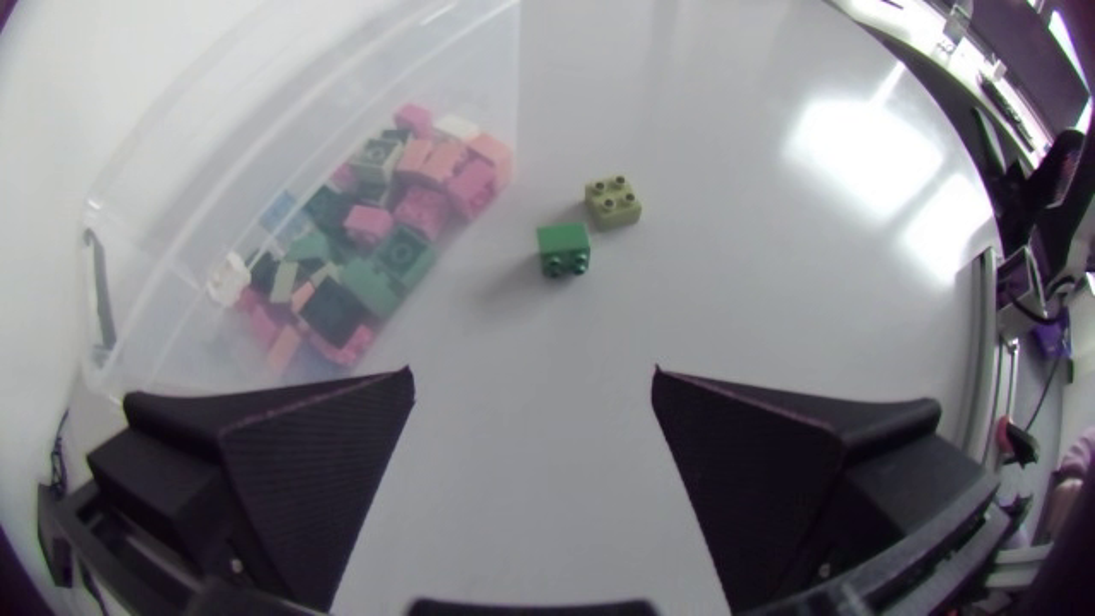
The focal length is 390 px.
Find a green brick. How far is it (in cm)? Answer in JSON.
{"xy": [565, 238], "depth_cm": 23.8}
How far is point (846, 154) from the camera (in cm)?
29.4
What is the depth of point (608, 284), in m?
0.257
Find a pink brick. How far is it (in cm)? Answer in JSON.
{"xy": [423, 206], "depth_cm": 21.5}
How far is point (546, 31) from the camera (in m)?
0.398
